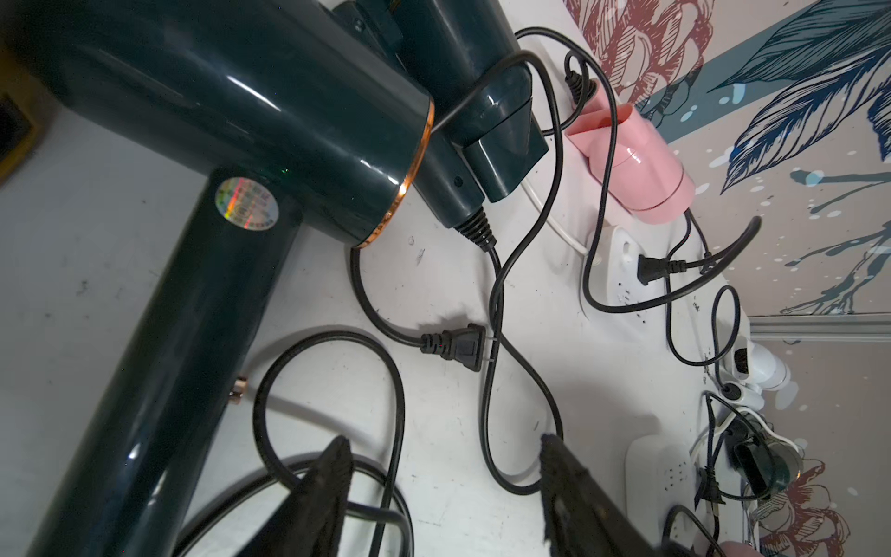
Laterally, the small black plug seen at [459, 345] lies away from the gripper tips by 1.0 cm right.
With respect to the fingers, the white power strip seen at [660, 470] is located on the right.
To face the pink blow dryer head-on, the hand should translate 21.6 cm right and 1.7 cm up.
The camera is separated from the small black plug seen at [459, 345] by 19.6 cm.
In the end effector frame, the vertical misalignment between the approach axis and the white power strip seen at [660, 470] is 20.4 cm down.
